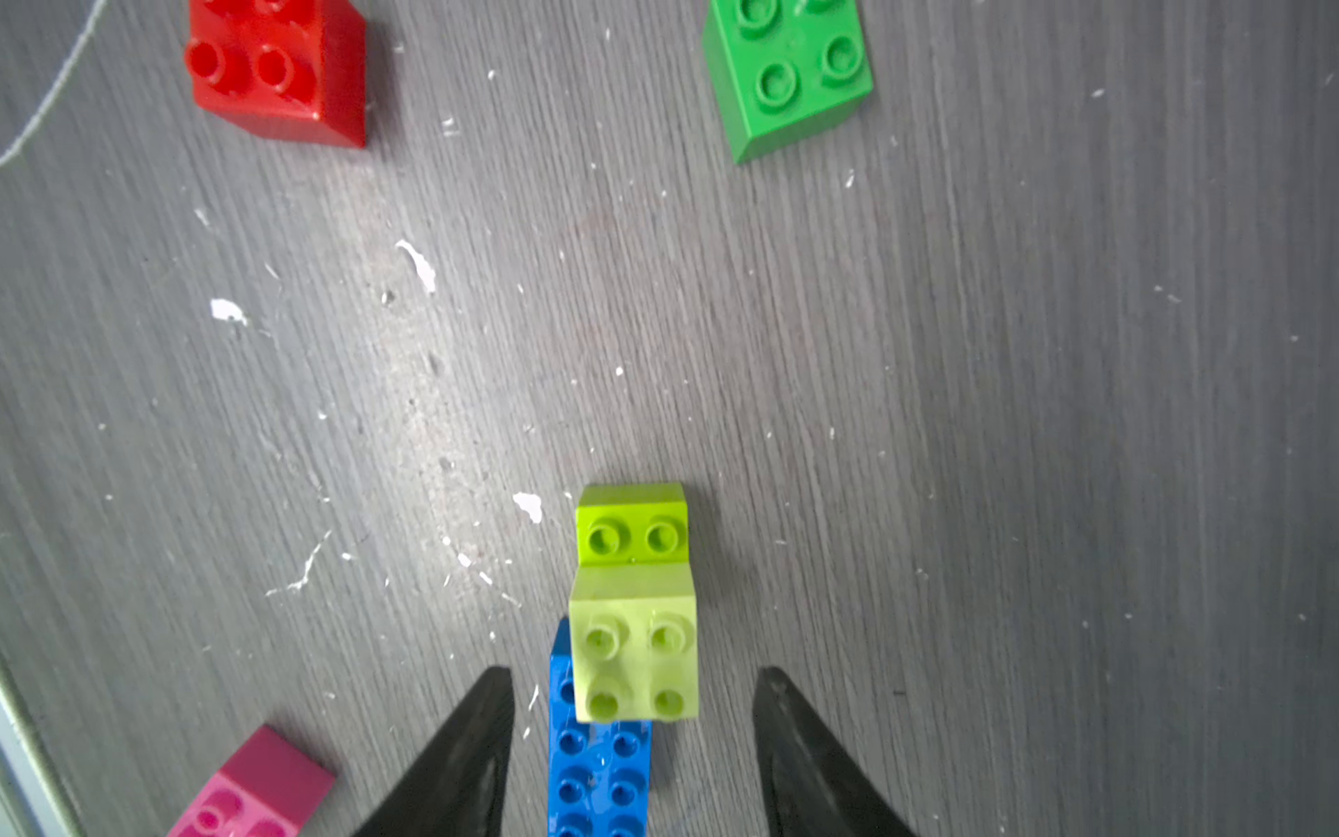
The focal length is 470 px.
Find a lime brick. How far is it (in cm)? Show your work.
Pixel: (630, 518)
Endpoints: (577, 526), (687, 522)
Span in pixels = √((687 - 577)² + (526 - 522)²) = 110 px
Actual span ≈ 3.1 cm
Distance = focal length · actual span / span in pixels = 470 · 3.1 / 110 = 13.2 cm
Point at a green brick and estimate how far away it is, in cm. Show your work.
Pixel: (634, 602)
Endpoints: (572, 644), (696, 640)
Span in pixels = √((696 - 572)² + (644 - 640)²) = 124 px
Actual span ≈ 3.0 cm
Distance = focal length · actual span / span in pixels = 470 · 3.0 / 124 = 11.4 cm
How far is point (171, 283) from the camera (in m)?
0.140
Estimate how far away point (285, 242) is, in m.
0.138
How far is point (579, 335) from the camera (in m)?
0.141
